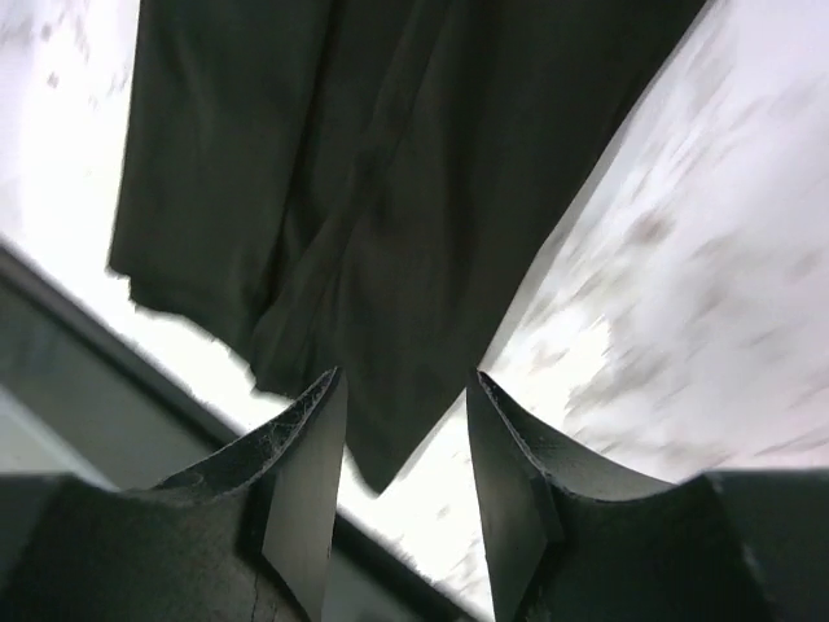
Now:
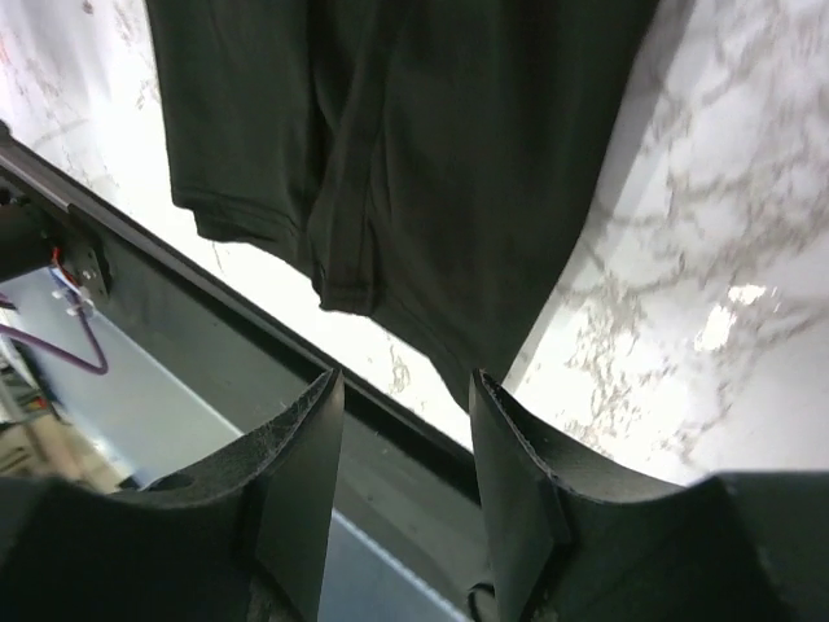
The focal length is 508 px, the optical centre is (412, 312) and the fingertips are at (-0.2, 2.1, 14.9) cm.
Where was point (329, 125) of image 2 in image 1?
[290, 253]
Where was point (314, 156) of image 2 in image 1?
[270, 271]
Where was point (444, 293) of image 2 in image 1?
[367, 396]
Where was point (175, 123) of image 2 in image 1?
[131, 202]
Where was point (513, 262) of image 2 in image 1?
[423, 384]
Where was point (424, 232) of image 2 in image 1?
[358, 348]
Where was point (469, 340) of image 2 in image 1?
[381, 435]
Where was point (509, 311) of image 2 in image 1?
[415, 418]
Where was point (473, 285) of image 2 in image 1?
[390, 394]
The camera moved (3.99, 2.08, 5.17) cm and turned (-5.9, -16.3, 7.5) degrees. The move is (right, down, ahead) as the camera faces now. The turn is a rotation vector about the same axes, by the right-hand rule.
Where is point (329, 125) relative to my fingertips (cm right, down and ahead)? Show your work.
Same point in image 1: (290, 253)
Lens distortion: small
Corrected for the turn = (290, 253) rotated by (5.9, 16.3, -7.5) degrees = (426, 208)
Parallax in x = 426 - 329 = 97 px
Pixels from centre = 426 - 412 = 14 px
Depth = (focal length * move right - pixels from centre * move ahead) / parallax = (508 * 3.99 - 14 * 5.17) / 97 = (2026.92 - 72.38) / 97 = 1954.54 / 97 = 20.1 cm
Right of the camera = (x - centre x) * depth / focal length = (329 - 412) * 20.1 / 508 = -3.3 cm
Down from the camera = (y - centre y) * depth / focal length = (125 - 312) * 20.1 / 508 = -7.4 cm
From the fingertips = (right, down, depth) - fingertips = (-3.3, -7.4, 20.1) - (-0.2, 2.1, 14.9) = (-3.1, -9.5, 5.2) cm
Would closing now pinch that exact spot? no
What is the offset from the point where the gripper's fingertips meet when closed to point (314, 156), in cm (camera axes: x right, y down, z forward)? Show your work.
Same point in image 1: (270, 271)
Lens distortion: small
Corrected for the turn = (270, 271) rotated by (5.9, 16.3, -7.5) degrees = (410, 229)
Parallax in x = 410 - 314 = 96 px
Pixels from centre = 410 - 412 = -2 px
Depth = (focal length * move right - pixels from centre * move ahead) / parallax = (508 * 3.99 - (-2) * 5.17) / 96 = (2026.92 - (-10.34)) / 96 = 2037.26 / 96 = 21.2 cm
Right of the camera = (x - centre x) * depth / focal length = (314 - 412) * 21.2 / 508 = -4.1 cm
Down from the camera = (y - centre y) * depth / focal length = (156 - 312) * 21.2 / 508 = -6.5 cm
From the fingertips = (right, down, depth) - fingertips = (-4.1, -6.5, 21.2) - (-0.2, 2.1, 14.9) = (-3.9, -8.6, 6.3) cm
Would closing now pinch that exact spot? no
